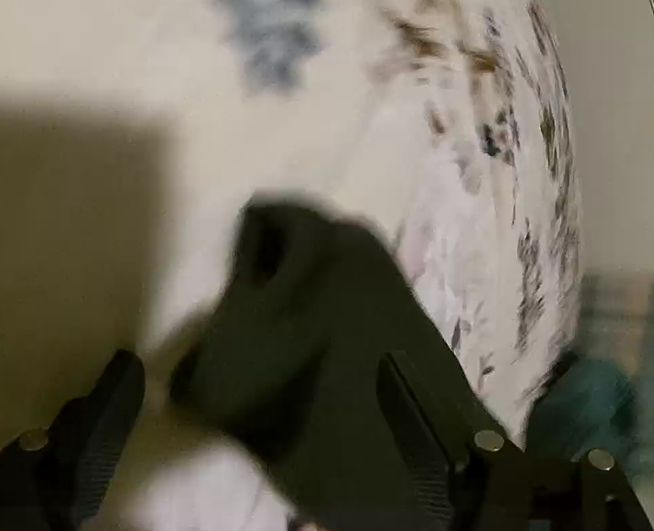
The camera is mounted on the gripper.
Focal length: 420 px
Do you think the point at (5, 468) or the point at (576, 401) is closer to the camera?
the point at (5, 468)
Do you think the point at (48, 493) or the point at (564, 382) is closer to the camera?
the point at (48, 493)
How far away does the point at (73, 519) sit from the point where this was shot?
2 inches
